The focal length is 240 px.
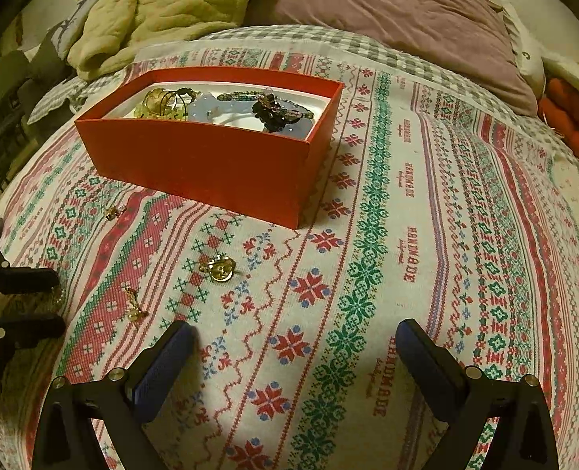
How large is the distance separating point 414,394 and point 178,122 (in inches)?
6.61

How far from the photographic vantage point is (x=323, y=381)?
9.0 centimetres

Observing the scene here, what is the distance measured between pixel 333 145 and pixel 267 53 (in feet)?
0.727

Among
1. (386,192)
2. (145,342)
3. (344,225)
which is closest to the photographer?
(145,342)

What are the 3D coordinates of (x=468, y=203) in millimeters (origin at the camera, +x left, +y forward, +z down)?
(-139, 152, -28)

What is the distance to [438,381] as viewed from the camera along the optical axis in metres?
0.061

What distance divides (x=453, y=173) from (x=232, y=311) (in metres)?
0.200

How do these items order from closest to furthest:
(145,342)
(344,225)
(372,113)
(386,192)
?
(145,342)
(344,225)
(386,192)
(372,113)

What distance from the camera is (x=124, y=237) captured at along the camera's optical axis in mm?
125

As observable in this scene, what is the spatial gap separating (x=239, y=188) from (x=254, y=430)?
0.376 feet

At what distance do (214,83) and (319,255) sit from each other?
158mm

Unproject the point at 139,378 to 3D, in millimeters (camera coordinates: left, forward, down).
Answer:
(49, 58, 46)

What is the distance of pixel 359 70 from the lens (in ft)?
0.851

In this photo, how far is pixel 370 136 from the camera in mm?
195

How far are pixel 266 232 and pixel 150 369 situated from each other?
0.292 ft

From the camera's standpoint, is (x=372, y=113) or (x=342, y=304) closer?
(x=342, y=304)

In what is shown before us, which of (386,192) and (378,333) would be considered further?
(386,192)

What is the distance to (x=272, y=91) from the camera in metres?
0.155

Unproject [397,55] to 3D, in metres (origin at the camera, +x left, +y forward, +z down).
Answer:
(-0.175, 0.296, -0.304)

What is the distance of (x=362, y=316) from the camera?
105mm

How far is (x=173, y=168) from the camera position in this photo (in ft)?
0.412

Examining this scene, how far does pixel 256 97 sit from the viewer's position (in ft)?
0.461

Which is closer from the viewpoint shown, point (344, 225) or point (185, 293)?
point (185, 293)
